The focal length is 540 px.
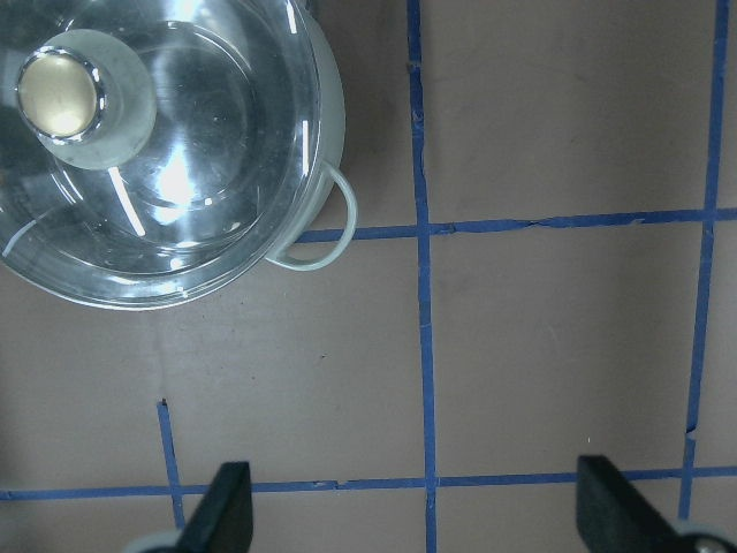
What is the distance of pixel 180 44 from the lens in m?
0.36

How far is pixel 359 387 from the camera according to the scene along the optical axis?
0.49 metres

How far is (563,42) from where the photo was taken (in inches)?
16.42

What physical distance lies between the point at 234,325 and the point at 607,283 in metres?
0.33

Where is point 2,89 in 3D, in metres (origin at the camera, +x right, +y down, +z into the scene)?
(-0.240, -0.122, 0.346)

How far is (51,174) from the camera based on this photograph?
35.3 centimetres

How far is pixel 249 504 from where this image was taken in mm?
145

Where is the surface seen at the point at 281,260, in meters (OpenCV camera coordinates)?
(-0.057, -0.010, 0.340)

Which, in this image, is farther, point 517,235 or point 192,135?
point 517,235

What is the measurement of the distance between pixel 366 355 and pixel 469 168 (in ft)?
0.60

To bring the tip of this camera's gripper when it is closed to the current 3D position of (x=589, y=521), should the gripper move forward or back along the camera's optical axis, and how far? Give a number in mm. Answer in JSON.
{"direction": "back", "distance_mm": 23}

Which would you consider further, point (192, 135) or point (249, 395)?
point (249, 395)

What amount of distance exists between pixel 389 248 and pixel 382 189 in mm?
50

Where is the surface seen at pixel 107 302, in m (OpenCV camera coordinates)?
(-0.164, 0.016, 0.335)

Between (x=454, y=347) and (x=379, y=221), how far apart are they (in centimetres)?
13.0

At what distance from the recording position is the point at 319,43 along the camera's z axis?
34.0cm

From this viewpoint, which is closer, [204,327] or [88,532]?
[204,327]

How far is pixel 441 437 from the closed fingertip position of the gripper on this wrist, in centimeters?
35.0

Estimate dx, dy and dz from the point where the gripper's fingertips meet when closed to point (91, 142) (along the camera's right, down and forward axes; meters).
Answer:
(-0.150, -0.124, 0.104)

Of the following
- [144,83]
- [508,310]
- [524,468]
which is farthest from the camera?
[524,468]

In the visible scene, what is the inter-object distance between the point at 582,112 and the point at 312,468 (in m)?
0.39

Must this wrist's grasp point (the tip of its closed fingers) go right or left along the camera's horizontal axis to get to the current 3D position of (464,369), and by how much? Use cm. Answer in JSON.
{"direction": "right", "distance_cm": 7.2}

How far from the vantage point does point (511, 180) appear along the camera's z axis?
0.44 meters

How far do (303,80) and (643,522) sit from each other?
0.914 ft

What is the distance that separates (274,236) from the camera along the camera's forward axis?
0.33 meters

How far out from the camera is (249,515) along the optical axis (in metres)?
0.14

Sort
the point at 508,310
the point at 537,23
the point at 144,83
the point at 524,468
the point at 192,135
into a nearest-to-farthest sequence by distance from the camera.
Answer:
the point at 144,83 < the point at 192,135 < the point at 537,23 < the point at 508,310 < the point at 524,468
